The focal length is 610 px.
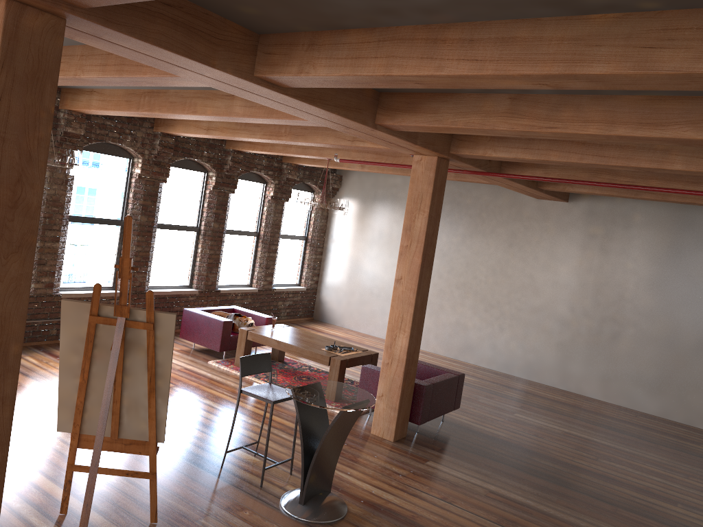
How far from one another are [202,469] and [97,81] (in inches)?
134

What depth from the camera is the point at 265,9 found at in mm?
3364

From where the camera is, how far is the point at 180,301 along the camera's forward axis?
394 inches

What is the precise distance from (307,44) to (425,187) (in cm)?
305

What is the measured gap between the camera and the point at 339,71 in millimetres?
3504

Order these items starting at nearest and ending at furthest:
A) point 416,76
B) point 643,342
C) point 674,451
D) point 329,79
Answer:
1. point 416,76
2. point 329,79
3. point 674,451
4. point 643,342

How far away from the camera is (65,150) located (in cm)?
545

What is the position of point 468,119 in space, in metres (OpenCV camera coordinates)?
(0.89, -0.88, 4.62)

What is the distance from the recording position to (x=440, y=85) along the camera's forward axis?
11.1ft

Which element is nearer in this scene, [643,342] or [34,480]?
[34,480]

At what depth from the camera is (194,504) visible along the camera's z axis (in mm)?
4588

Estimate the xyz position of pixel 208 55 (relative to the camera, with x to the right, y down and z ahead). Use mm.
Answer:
(-842, -1056, 3576)

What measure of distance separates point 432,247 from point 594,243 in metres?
4.54

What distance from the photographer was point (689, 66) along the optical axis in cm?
250

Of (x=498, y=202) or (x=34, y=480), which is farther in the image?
(x=498, y=202)

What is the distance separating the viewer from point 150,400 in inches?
156

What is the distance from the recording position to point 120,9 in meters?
3.08

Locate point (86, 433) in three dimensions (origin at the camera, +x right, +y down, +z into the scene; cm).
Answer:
(-175, 131, 402)

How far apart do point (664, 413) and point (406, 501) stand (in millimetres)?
5908

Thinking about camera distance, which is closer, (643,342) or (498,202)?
(643,342)

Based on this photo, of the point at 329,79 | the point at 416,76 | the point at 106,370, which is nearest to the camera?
the point at 416,76

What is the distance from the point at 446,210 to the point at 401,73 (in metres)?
8.31

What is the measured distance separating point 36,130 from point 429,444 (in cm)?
516
